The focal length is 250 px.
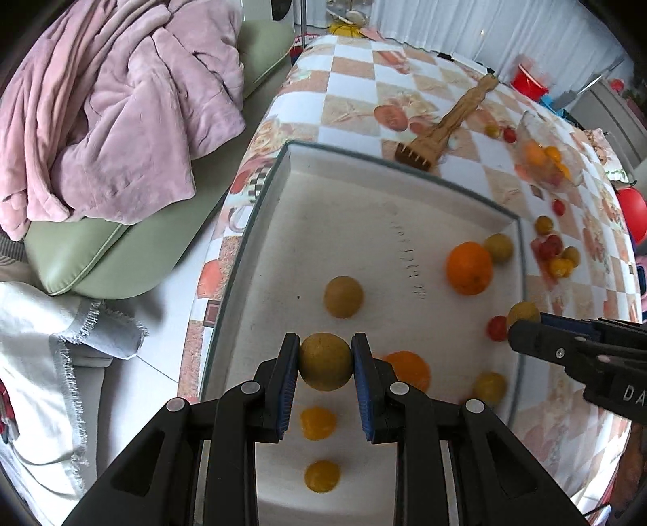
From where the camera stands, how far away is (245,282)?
15.9cm

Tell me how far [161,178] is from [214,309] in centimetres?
35.1

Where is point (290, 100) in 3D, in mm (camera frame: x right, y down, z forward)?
(-39, -199, 229)

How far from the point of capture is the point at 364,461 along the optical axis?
5.31 inches

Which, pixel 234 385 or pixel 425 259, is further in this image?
pixel 425 259

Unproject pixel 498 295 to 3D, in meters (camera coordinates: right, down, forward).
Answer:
(0.149, 0.016, 0.177)

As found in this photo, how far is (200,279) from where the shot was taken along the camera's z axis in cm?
17.5

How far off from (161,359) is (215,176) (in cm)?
59.6

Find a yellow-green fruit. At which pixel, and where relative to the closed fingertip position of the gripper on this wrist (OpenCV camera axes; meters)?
(326, 361), offset (0.000, 0.002, -0.028)

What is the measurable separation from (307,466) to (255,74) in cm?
77.1

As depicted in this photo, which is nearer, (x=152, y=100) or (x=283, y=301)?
(x=283, y=301)

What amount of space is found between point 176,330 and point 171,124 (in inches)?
24.23

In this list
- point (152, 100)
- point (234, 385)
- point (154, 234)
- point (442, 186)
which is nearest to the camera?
point (234, 385)

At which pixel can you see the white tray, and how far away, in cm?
(404, 226), 18.6 cm

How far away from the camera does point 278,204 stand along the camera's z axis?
18.3 cm

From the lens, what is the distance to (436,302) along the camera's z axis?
17.0cm

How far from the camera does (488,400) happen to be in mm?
136

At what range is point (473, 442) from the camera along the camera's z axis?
0.159 feet

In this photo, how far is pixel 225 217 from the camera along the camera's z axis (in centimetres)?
18.7
